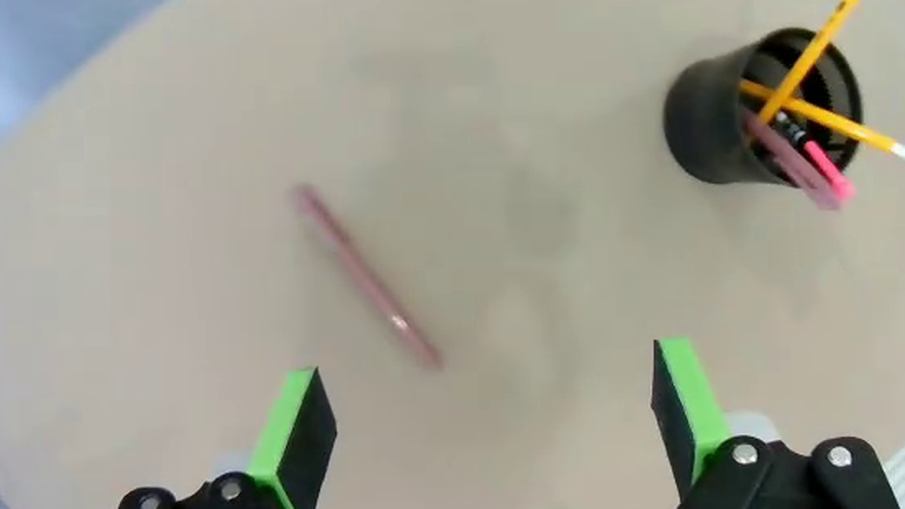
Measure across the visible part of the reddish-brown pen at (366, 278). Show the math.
Real size ≈ 13.8 cm
Edges: (298, 188), (433, 366)
Size in the image = sqrt((433 - 298)^2 + (366 - 188)^2) = 223 px
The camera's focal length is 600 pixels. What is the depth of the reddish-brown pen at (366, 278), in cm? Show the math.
Depth = focal length * real size / size in the image = 600 * 13.8 / 223 = 37.1 cm
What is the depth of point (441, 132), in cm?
35.8
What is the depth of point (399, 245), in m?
0.359
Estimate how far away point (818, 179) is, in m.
0.264
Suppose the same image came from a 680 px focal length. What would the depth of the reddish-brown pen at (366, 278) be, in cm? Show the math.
Depth = focal length * real size / size in the image = 680 * 13.8 / 223 = 42.1 cm
